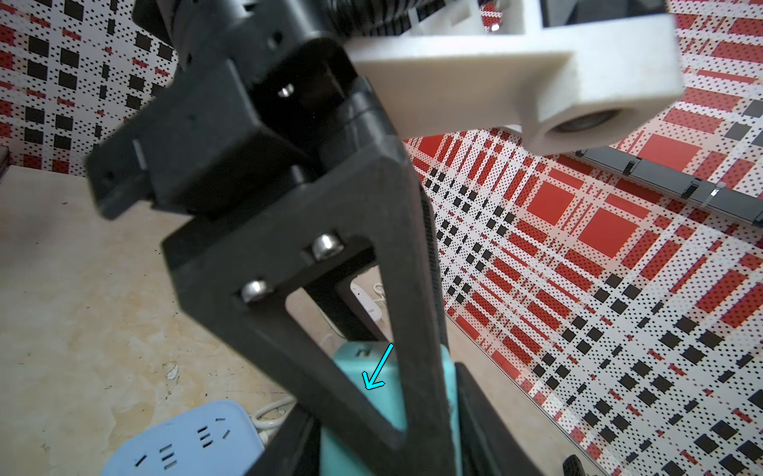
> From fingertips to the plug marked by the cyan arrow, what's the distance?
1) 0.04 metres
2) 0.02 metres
2) 0.02 metres
